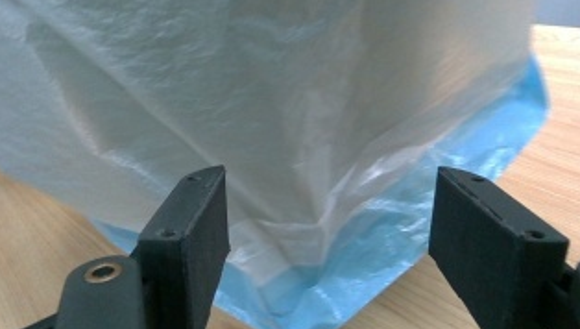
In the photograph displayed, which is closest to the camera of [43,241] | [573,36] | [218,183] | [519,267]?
[519,267]

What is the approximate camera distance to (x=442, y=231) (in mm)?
101

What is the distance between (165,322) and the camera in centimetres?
7.4

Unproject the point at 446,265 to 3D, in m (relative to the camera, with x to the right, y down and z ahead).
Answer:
(0.039, 0.025, 0.099)

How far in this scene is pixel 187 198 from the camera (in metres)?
0.087

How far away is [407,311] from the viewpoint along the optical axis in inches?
7.34

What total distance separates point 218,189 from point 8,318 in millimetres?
197

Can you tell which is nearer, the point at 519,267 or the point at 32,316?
the point at 519,267

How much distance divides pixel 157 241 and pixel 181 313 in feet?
0.048

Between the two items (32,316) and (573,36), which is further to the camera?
(573,36)

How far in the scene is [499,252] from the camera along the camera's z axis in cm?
7.6

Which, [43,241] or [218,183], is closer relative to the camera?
[218,183]

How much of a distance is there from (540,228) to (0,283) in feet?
0.927

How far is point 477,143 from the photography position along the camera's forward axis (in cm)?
17.3

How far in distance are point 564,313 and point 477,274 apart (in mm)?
18

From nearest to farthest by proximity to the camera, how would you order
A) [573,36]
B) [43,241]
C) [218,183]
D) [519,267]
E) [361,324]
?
[519,267], [218,183], [361,324], [43,241], [573,36]

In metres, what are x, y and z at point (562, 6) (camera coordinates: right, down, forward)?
(1.019, -0.591, 1.490)

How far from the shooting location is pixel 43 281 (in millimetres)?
237

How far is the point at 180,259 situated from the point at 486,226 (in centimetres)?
6.0

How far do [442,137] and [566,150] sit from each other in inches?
6.26

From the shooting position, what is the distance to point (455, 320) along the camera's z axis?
0.179 metres

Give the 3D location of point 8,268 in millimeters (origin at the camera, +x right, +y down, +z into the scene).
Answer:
(-176, 65, 251)

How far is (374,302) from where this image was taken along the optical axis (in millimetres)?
193
